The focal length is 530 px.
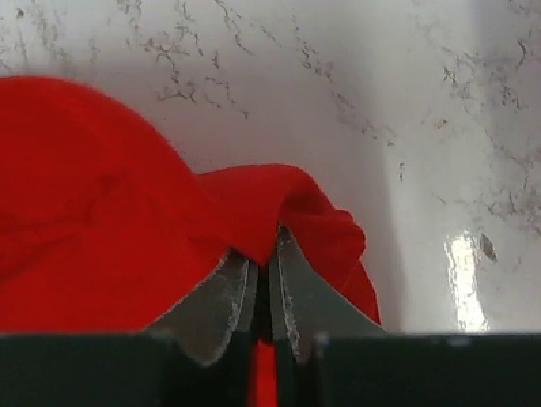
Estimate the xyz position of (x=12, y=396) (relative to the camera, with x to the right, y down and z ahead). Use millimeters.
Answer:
(-16, 12, 33)

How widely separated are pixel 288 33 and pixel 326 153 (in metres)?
0.07

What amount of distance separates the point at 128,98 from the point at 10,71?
3.14 inches

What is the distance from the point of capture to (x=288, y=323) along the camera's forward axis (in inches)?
3.28

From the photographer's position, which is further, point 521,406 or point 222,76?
point 222,76

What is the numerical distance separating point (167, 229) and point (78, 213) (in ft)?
0.18

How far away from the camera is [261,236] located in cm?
13.0

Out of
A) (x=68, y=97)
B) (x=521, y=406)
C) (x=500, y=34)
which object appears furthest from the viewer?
(x=68, y=97)

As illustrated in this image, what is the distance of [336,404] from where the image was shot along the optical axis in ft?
0.11

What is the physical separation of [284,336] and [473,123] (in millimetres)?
211

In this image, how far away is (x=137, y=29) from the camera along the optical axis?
0.952 ft

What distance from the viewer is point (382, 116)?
0.27 metres

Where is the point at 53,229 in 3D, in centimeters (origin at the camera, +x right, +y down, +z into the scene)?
(-12.4, 1.5, 30.5)

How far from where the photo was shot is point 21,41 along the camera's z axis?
0.31 meters

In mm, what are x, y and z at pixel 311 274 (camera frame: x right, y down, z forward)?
(8, 14, 106)

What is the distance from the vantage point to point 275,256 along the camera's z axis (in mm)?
119

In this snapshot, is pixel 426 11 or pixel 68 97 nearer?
pixel 426 11

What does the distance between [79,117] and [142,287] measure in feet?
0.32

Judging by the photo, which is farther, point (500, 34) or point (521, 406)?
point (500, 34)

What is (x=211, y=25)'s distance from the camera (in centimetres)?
28.1

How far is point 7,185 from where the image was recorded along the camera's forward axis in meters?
0.30

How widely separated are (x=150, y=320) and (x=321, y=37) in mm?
179

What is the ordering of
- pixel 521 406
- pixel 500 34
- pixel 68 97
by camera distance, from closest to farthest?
pixel 521 406 < pixel 500 34 < pixel 68 97
